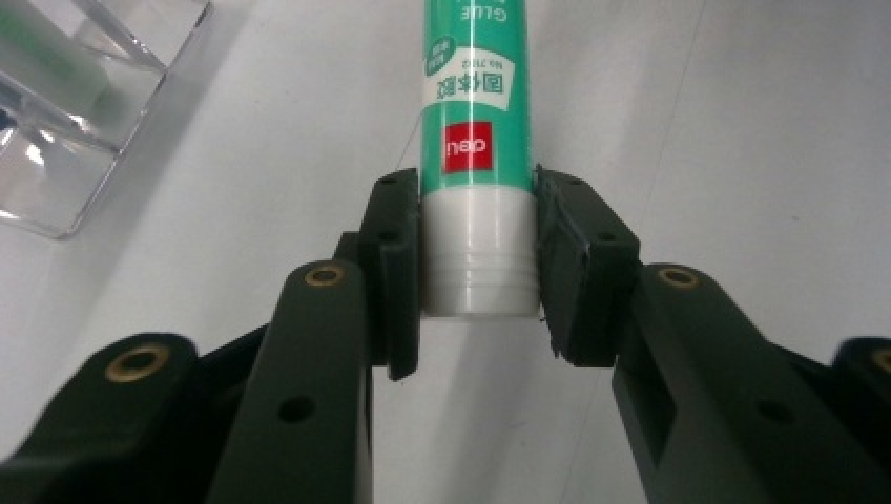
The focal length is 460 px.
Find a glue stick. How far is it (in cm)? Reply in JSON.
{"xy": [478, 200], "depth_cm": 8.2}
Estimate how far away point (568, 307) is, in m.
0.078
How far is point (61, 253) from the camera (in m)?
0.182
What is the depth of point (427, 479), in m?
0.145
